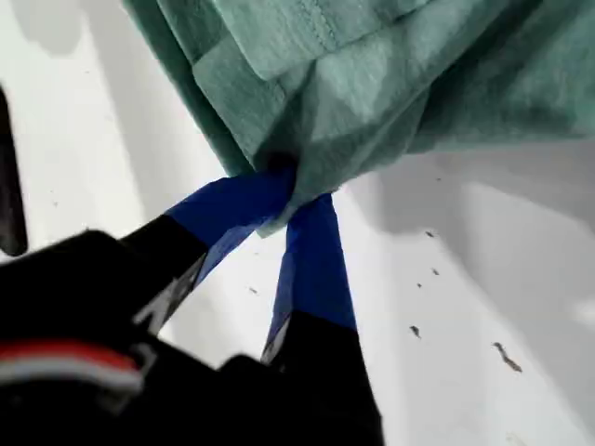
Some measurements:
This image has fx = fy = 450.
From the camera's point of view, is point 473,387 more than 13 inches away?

No.

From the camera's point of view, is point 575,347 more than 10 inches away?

No.

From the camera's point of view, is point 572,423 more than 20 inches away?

No.

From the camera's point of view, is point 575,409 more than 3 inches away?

Yes.

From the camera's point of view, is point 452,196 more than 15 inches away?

No.

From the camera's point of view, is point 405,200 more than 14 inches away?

No.

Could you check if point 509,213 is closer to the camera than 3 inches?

No.

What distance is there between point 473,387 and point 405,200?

3.3 inches.

